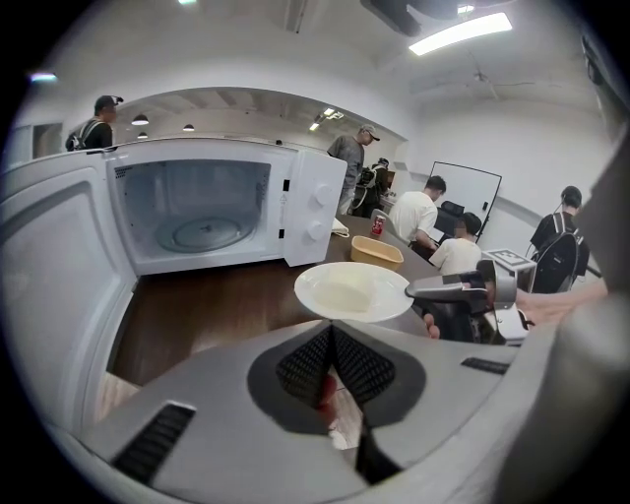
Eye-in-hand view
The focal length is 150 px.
**Question:** How far does the microwave at [198, 212] sit from the red can at [377, 224], in mm?
**Answer:** 692 millimeters

**Question:** What distance separates the point at [374, 383] from the point at [415, 272], in mm?
**Answer:** 500 millimeters

**Question:** What is the distance between the point at [274, 188] and the point at [199, 285], measured point to point, in mm?
**Answer:** 239 millimeters

**Question:** how much farther is the red can at [377, 224] compared to the microwave at [198, 212]
Use mm.
**Answer:** 308 millimeters

**Question:** Is the point at [199, 285] farther from the camera than the point at [415, 272]?
**Answer:** no

**Question:** How far into the scene is the point at [381, 127], counting from the camera, in mm?
**Answer:** 1945 millimeters

